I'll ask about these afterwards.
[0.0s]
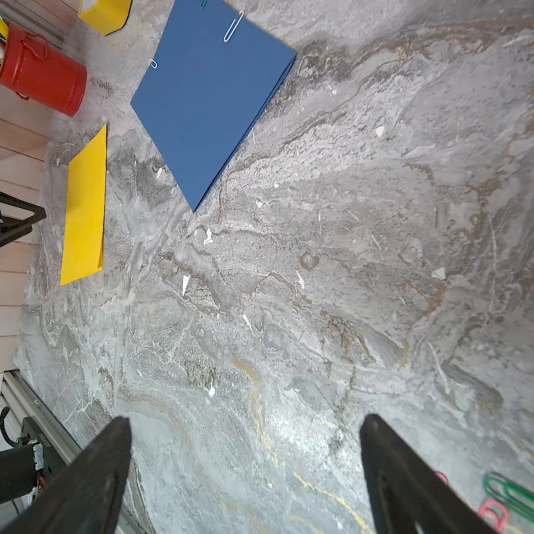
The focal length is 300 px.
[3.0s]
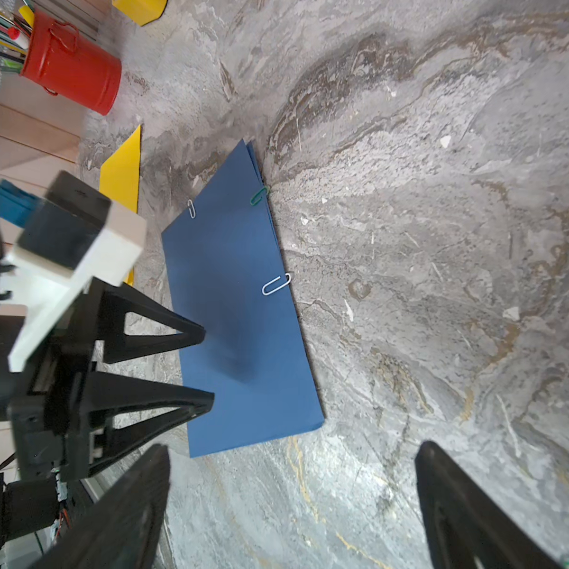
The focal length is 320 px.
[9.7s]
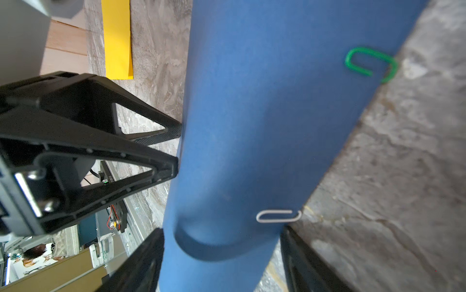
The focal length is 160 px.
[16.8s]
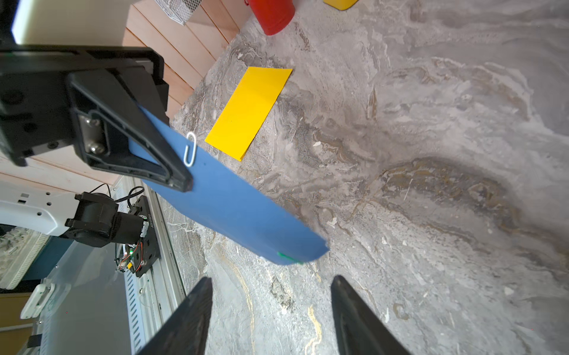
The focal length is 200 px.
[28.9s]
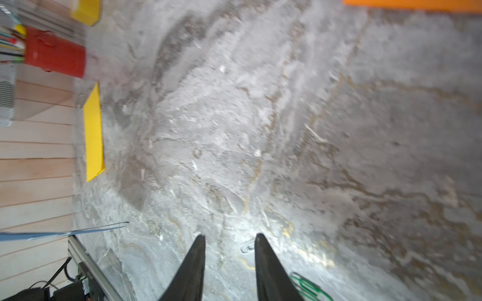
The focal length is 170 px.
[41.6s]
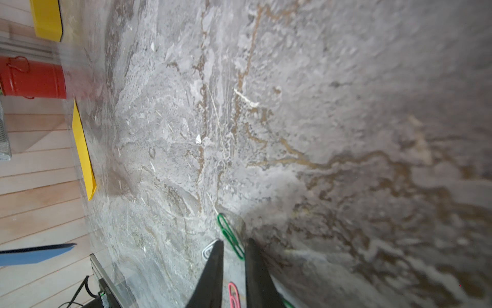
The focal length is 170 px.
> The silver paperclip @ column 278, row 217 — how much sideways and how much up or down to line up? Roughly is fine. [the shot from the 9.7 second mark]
3 centimetres right, 1 centimetre up
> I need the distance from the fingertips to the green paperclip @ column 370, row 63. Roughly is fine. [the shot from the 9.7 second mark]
10 centimetres
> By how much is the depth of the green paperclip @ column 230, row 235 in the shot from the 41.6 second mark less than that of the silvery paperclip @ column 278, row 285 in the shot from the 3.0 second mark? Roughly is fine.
13 centimetres
